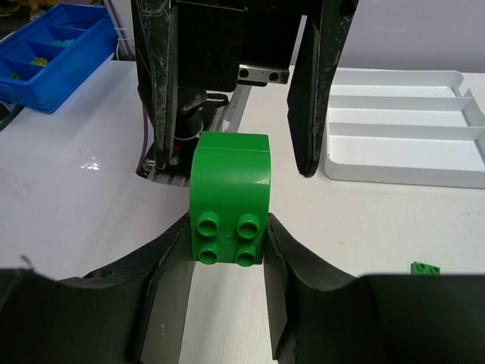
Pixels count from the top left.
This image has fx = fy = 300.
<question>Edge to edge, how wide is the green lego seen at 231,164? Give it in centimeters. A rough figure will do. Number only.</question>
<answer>3</answer>
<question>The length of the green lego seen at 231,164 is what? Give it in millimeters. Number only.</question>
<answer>58</answer>
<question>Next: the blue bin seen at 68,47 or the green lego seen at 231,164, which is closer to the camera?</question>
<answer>green lego</answer>
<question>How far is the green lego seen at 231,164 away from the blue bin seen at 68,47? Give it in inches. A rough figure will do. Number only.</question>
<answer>30</answer>
